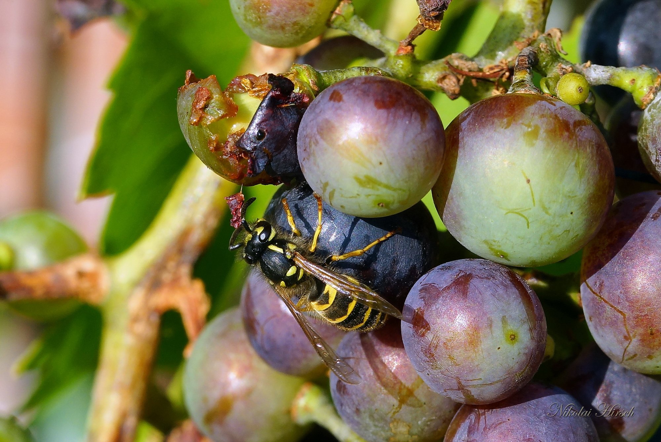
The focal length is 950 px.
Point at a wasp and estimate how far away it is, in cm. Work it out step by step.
Location: (312, 282)
Edges: (241, 207), (361, 331)
Span in pixels = √((361 − 241)² + (331 − 207)²) = 173 px
True span ≈ 1.7 cm
Distance from the camera = focal length × true span ÷ span in pixels = 950 × 1.7 ÷ 173 = 9.3 cm
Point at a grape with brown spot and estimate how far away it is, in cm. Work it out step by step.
Location: (474, 331)
Edges: (422, 276), (524, 383)
Span in pixels = √((524 − 422)² + (383 − 276)²) = 148 px
True span ≈ 1.3 cm
Distance from the camera = focal length × true span ÷ span in pixels = 950 × 1.3 ÷ 148 = 8.3 cm
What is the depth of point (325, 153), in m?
0.077
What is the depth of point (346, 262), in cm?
8.7
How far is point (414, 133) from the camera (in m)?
0.076
